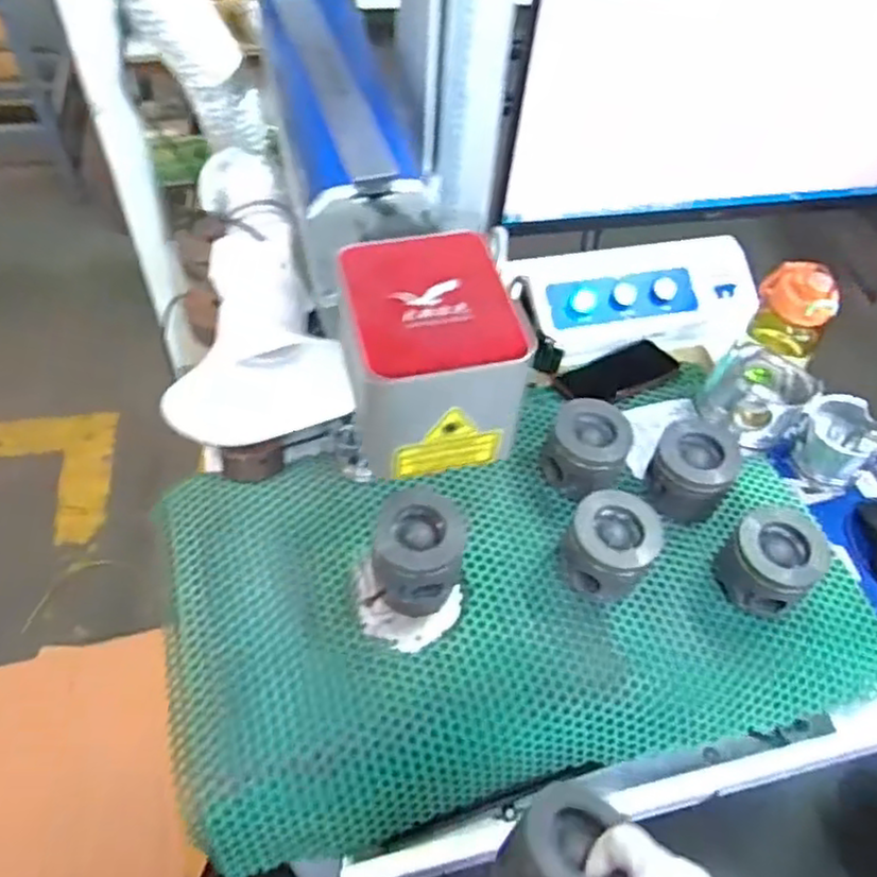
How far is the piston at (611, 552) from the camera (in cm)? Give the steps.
Edge pixels: (611, 489), (611, 601)
Real size ~ 11.4 cm
Apparent size = 601 - 489 = 112 px
Focal length ~ 750 px
Depth = focal length * real size / apparent size = 750 * 11.4 / 112 = 76.3 cm
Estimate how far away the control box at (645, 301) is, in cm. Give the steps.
Edge pixels: (535, 319), (757, 293)
Real size ~ 31.5 cm
Apparent size = sqrt((757 - 535)**2 + (319 - 293)**2) = 224 px
Depth = focal length * real size / apparent size = 750 * 31.5 / 224 = 105.5 cm
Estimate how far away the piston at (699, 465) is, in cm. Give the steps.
Edge pixels: (716, 425), (669, 520)
Real size ~ 11.7 cm
Apparent size = sqrt((716 - 669)**2 + (520 - 425)**2) = 106 px
Depth = focal length * real size / apparent size = 750 * 11.7 / 106 = 82.8 cm
